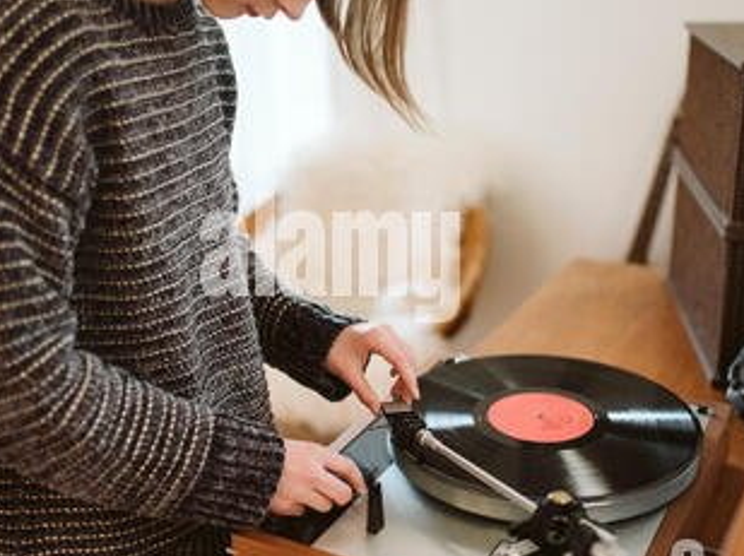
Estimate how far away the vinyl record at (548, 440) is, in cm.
91.1
